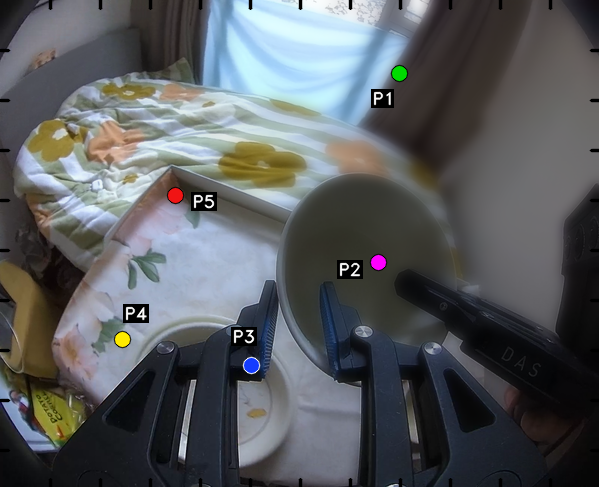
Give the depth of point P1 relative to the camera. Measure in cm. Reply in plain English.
Point P1 has a depth from the camera of 90.0 centimeters.
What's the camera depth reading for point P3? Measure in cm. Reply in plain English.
The z-distance from the camera to point P3 is 6.4 centimeters.
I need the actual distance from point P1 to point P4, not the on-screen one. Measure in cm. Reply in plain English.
The estimated distance from point P4 to point P1 is 138.0 centimeters.
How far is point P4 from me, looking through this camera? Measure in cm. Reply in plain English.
The camera sees point P4 at a depth of 21.0 centimeters.
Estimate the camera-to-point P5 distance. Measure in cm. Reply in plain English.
Point P5 lies at roughly 37.0 centimeters from the camera.
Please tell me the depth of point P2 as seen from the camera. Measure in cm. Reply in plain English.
Point P2 appears at a camera distance of 15.3 centimeters.
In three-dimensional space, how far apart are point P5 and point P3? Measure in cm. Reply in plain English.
The distance from point P5 to point P3 is 38.5 centimeters.
